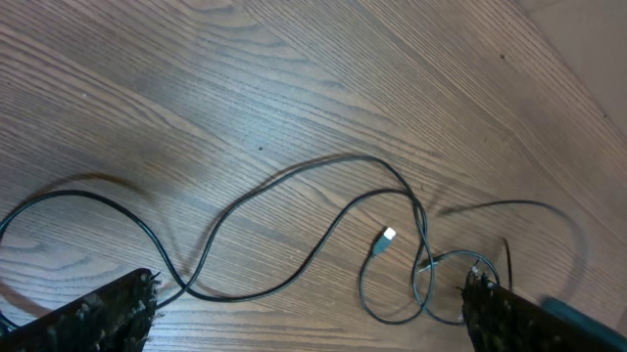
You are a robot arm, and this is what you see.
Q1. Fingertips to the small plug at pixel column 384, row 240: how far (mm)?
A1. The straight-line distance between the gripper tips and the small plug at pixel column 384, row 240 is 365 mm.

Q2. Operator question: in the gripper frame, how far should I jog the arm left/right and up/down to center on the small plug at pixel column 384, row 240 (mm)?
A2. The in-plane displacement from the gripper axis to the small plug at pixel column 384, row 240 amounts to 97 mm to the right and 202 mm down.

